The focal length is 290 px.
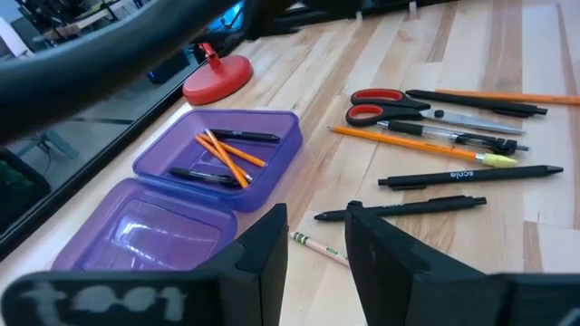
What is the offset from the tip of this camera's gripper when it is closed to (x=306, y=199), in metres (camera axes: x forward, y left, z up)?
(0.200, -0.006, -0.016)

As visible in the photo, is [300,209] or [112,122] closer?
[300,209]

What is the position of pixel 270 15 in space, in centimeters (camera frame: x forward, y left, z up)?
(28.1, 2.0, 14.5)

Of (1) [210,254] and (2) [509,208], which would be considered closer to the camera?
(2) [509,208]

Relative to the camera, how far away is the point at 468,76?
0.37 metres

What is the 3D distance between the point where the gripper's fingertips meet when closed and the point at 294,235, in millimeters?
175

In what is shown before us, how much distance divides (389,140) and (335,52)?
0.28 m

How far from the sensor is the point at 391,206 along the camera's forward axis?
262 mm

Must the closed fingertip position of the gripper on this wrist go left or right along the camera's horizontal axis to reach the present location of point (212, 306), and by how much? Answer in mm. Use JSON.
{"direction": "left", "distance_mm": 20}

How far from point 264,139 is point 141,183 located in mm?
168

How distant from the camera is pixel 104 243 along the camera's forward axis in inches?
13.91

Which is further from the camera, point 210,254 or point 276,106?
point 276,106

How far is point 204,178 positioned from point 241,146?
0.07 metres

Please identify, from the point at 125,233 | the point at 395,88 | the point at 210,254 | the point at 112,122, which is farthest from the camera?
the point at 112,122

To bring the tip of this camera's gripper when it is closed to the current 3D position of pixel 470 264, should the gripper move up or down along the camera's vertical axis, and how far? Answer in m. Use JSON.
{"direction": "down", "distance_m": 0.054}

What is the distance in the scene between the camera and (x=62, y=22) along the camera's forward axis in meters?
2.89

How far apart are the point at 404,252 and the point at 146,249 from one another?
1.080 ft

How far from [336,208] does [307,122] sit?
0.520ft

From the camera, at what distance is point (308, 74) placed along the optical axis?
0.51 meters

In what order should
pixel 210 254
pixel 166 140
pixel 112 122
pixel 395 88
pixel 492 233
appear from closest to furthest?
pixel 492 233 → pixel 210 254 → pixel 395 88 → pixel 166 140 → pixel 112 122

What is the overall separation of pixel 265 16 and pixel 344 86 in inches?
7.83

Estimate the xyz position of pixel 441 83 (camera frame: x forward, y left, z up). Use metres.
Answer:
(0.377, -0.194, 0.106)

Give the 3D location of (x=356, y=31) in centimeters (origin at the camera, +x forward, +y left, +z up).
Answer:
(58.6, -13.0, 27.0)

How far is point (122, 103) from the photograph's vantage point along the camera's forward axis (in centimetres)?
323.7

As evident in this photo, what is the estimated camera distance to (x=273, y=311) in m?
0.07

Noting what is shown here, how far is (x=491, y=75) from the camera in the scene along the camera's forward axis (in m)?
0.36

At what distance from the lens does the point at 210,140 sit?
44.0 cm
